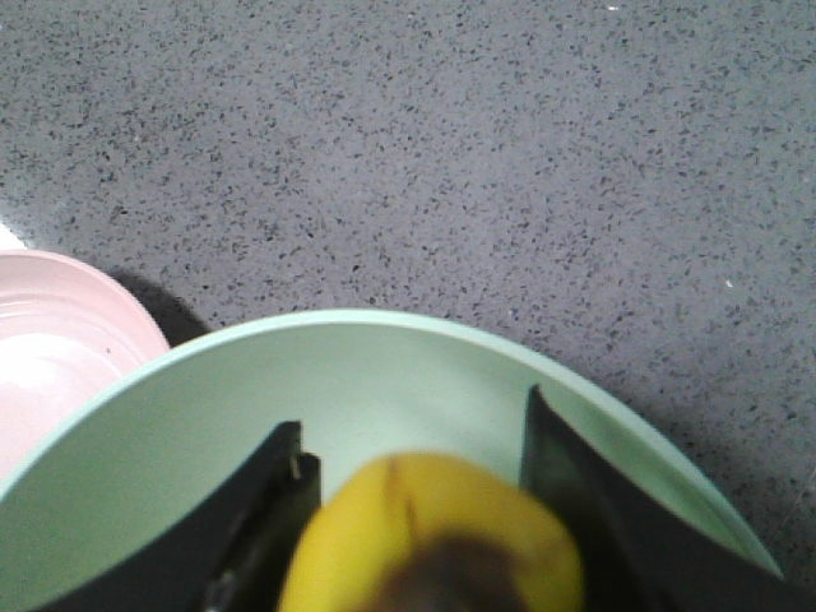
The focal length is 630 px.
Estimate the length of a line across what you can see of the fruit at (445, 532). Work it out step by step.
Real size: about 3.6 cm
Edges: (302, 532), (568, 532)
Size in the image = 568 - 302 = 266 px
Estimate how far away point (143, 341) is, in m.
0.244
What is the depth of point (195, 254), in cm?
27.4
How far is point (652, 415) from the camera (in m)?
0.221
